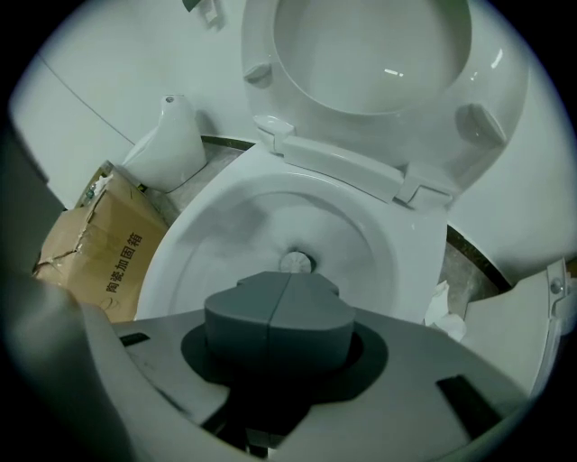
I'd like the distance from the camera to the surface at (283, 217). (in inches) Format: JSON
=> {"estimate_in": 12.4}
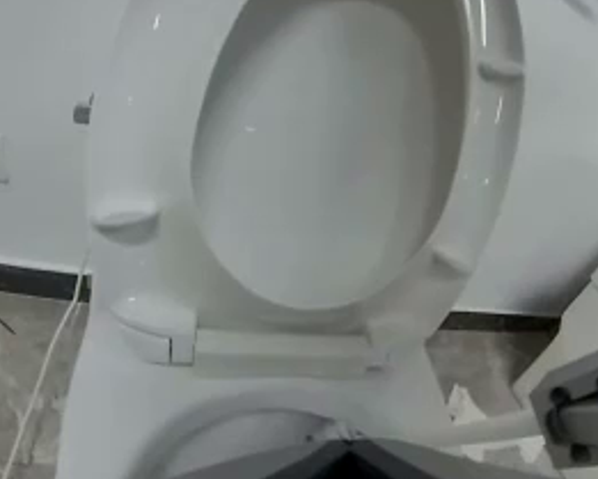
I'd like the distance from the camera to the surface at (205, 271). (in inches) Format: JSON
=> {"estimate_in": 10.6}
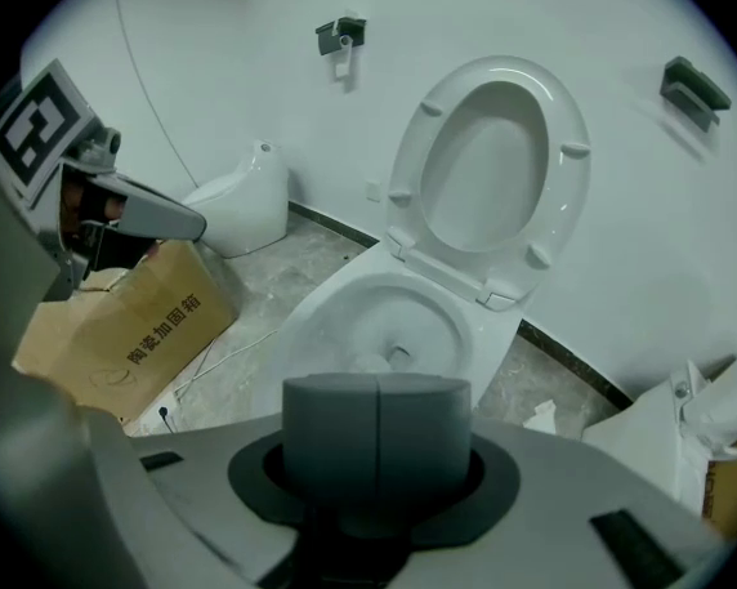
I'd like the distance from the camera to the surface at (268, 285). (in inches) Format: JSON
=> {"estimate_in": 36.4}
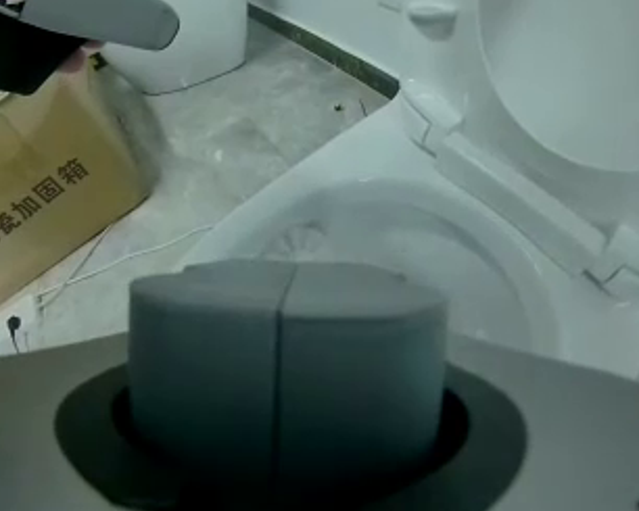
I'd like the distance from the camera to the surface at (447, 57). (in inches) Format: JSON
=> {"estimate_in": 9.5}
